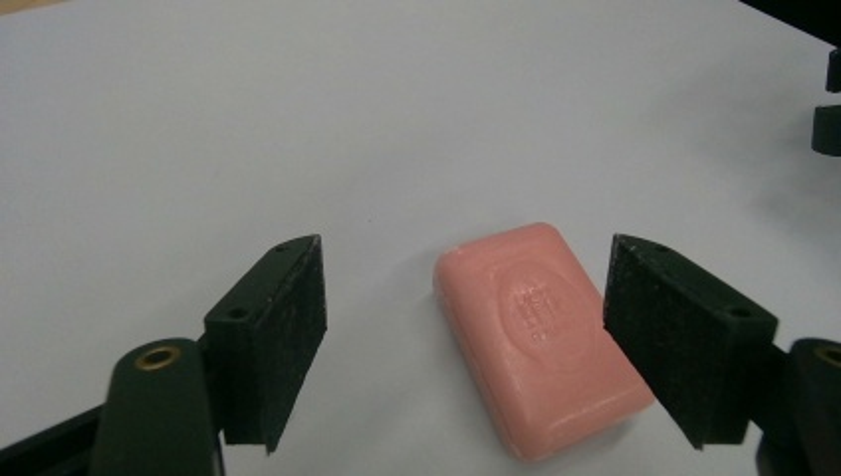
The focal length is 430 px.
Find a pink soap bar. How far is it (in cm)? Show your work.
Position in the image: (562, 385)
Endpoints: (488, 239), (586, 436)
Size in the image = √((586 - 488)² + (436 - 239)²) = 220 px
Actual size ≈ 7.4 cm
Depth = focal length · actual size / size in the image = 430 · 7.4 / 220 = 14.5 cm
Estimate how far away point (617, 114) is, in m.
0.256
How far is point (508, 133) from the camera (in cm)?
24.0
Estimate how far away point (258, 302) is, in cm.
7.2
